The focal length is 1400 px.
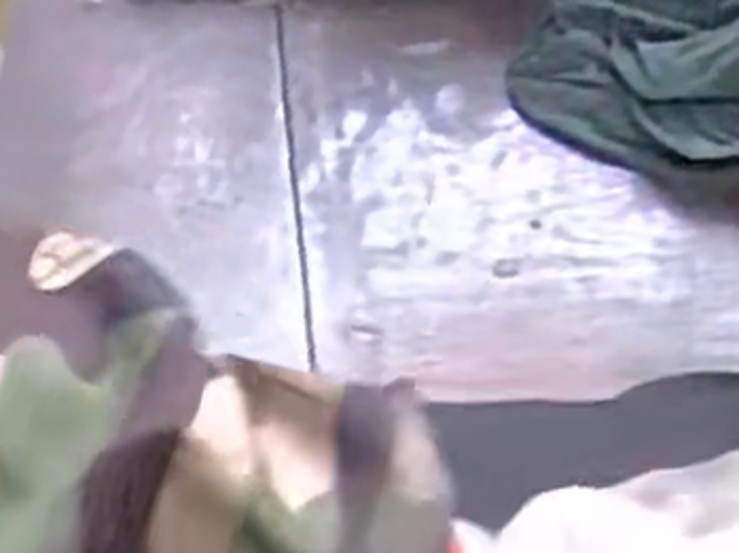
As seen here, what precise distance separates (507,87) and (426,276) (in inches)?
3.94

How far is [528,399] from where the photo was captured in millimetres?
410

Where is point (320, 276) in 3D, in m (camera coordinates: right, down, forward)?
(-0.015, 0.000, 0.450)

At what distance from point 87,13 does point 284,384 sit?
1.033 feet

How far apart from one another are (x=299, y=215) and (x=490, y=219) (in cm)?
6.3

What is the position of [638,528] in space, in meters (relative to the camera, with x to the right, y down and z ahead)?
(0.060, 0.056, 0.312)

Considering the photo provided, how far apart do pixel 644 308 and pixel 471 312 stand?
2.11 inches

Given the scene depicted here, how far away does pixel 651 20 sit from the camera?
49.3 cm

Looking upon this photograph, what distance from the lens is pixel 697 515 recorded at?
314mm

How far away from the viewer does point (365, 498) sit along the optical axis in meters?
0.260

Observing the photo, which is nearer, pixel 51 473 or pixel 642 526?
pixel 51 473

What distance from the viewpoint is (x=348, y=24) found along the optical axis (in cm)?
54.5

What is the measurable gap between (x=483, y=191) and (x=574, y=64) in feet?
0.225

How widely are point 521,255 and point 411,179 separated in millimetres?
50

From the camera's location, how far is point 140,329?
26.9 cm

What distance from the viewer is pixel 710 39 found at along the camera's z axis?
47.9 cm

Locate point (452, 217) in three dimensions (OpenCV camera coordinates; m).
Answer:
(0.027, -0.019, 0.457)

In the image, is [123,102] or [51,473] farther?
[123,102]

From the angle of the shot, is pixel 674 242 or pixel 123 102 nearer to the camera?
pixel 674 242

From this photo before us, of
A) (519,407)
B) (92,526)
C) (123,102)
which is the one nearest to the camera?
(92,526)

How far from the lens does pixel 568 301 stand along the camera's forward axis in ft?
1.413

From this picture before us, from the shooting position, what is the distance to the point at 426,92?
0.511 metres

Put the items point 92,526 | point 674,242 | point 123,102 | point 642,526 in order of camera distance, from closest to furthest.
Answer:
point 92,526 < point 642,526 < point 674,242 < point 123,102
